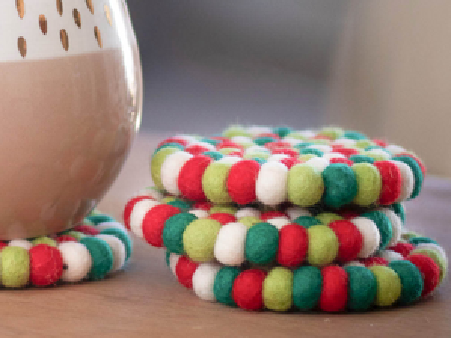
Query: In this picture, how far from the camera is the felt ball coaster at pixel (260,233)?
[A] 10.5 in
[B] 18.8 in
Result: B
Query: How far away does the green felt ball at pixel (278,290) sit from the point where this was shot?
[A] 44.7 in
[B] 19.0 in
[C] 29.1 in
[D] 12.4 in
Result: B
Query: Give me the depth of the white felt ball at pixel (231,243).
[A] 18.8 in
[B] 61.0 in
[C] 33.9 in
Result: A
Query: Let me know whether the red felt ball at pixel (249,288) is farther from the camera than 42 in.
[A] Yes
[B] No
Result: B
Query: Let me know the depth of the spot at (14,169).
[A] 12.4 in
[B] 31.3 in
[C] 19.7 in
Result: C
